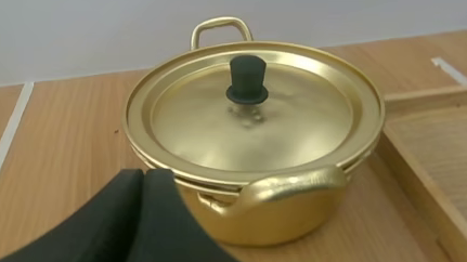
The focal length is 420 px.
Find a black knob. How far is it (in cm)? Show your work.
Pixel: (246, 90)
Opposite edges: (247, 55), (247, 104)
Size in the image = 104 - 55 = 49 px
Physical size: about 3.2 cm
Depth = focal length * physical size / size in the image = 420 * 3.2 / 49 = 27.4 cm
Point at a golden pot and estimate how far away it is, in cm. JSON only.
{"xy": [262, 126], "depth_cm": 25.8}
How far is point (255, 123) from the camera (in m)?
0.261
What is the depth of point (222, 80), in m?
0.313
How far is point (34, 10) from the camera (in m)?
0.443
